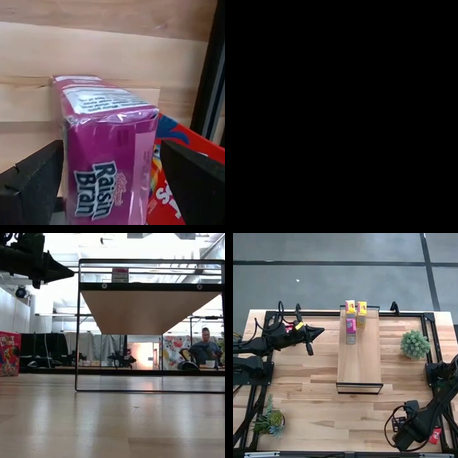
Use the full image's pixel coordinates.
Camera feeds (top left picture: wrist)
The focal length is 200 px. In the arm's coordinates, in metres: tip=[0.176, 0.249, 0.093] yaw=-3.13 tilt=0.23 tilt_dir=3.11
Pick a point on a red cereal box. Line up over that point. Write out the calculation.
Red cereal box: at (156, 210)
Going straight down, the gripper lands at: (114, 147)
Gap right in the image ≈ 0.036 m
Gap up in the image ≈ -0.061 m
Image right, in the arm's axes = (cos(yaw), sin(yaw)) = (cos(-3.13), sin(-3.13)) = (-1.000, -0.012)
Image up, in the arm's axes = (-sin(yaw), cos(yaw)) = (0.012, -1.000)
Move = gap right × image right + gap up × image up = 0.036 × (-1.000, -0.012) + (-0.061) × (0.012, -1.000) = (-0.037, 0.061) m
Target = tip + move = (0.176, 0.249) + (-0.037, 0.061) = (0.139, 0.310) m
Distance to move = √((-0.037)² + 0.061²) = 0.071 m
Lined up before the move (within 0.02 m)? 0.071 ≥ 0.02, so no
